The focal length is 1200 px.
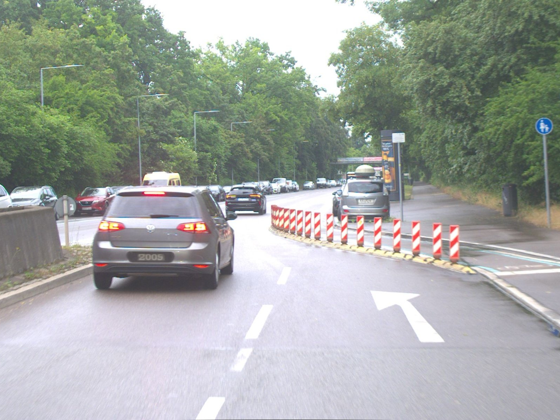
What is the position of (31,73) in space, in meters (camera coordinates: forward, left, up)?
(71.32, 14.77, 8.09)

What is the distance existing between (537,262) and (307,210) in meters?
9.49

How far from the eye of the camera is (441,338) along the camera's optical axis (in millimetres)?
11975

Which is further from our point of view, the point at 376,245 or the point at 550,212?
the point at 550,212

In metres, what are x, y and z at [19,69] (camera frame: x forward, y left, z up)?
(70.91, 15.40, 8.28)

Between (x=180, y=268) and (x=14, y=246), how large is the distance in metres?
2.75

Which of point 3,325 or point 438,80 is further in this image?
point 438,80

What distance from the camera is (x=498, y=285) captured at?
17338 millimetres

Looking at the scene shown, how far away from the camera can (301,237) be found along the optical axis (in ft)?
99.6

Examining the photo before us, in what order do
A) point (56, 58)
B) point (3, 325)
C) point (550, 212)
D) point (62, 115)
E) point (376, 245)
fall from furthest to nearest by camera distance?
point (56, 58)
point (62, 115)
point (550, 212)
point (376, 245)
point (3, 325)

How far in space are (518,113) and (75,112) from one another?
4560 cm

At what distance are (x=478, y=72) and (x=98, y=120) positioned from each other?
4703 cm

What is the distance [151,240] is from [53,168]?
158ft

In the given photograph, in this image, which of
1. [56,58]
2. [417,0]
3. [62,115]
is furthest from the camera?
[56,58]

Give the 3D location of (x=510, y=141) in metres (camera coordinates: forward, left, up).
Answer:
(33.01, -6.34, 1.86)

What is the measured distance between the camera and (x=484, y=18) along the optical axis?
121 ft

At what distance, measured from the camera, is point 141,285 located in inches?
607

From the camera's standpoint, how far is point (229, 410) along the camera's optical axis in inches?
331

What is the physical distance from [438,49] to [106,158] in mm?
39820

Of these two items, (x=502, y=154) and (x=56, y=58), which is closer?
(x=502, y=154)

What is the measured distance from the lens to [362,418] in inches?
316

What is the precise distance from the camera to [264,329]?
1272 centimetres

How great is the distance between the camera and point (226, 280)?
18500 millimetres
